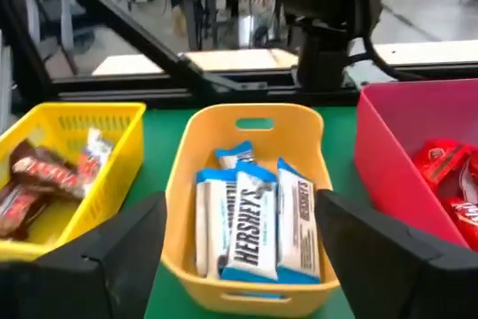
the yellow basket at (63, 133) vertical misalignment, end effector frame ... Down 2.1 centimetres.
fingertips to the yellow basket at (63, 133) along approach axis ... 17.9 centimetres.
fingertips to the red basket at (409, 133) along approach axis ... 15.8 centimetres.
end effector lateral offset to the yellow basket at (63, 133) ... Left 15.9 centimetres.
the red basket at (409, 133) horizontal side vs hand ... Right.
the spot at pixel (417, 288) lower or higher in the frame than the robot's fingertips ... Lower.
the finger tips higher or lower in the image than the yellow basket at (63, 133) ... Lower.
